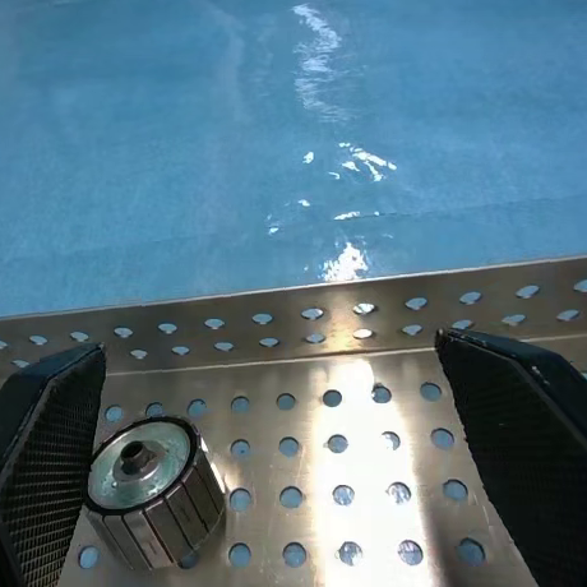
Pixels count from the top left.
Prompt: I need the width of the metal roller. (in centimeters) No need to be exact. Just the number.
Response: 3

